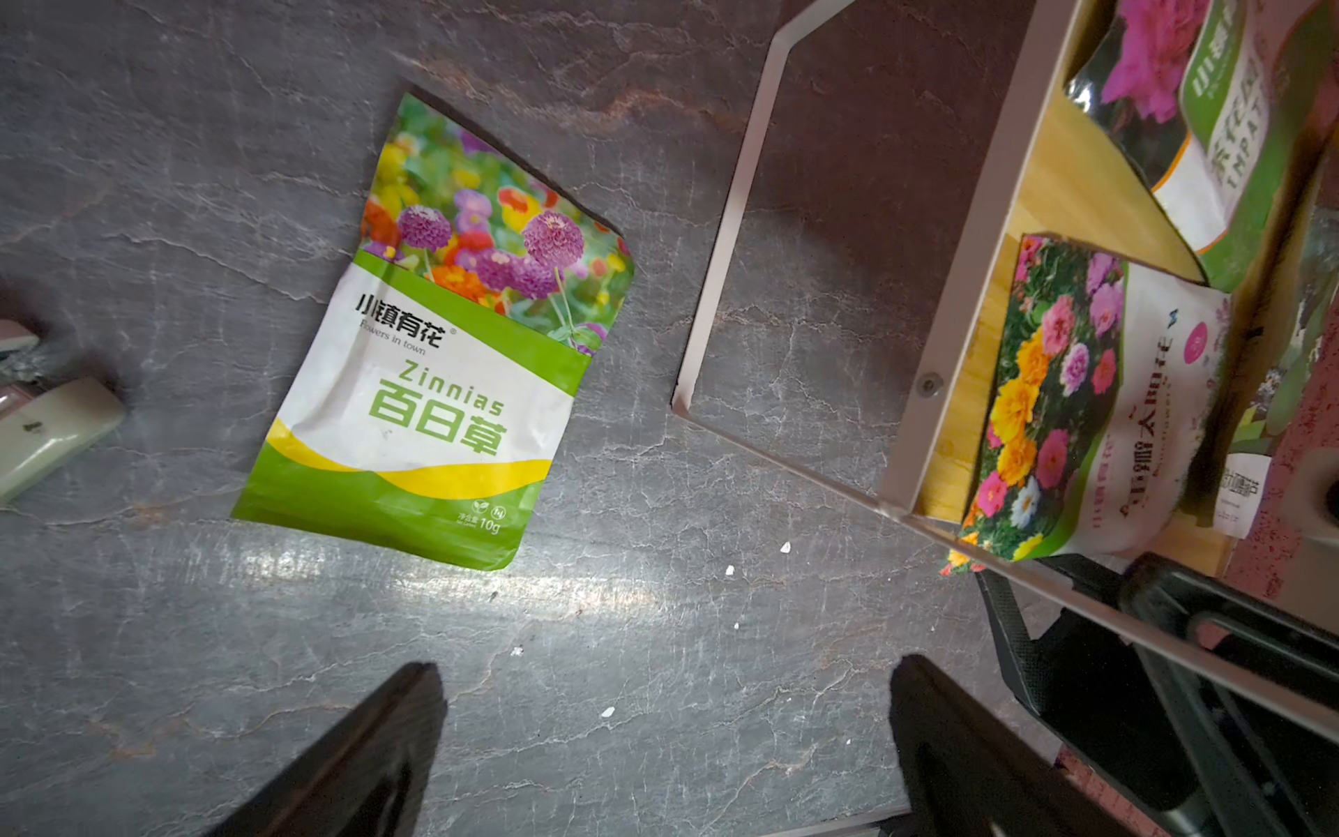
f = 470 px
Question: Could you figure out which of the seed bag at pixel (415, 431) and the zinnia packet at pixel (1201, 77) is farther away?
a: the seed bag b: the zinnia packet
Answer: a

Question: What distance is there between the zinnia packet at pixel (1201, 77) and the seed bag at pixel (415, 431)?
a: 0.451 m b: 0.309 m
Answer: b

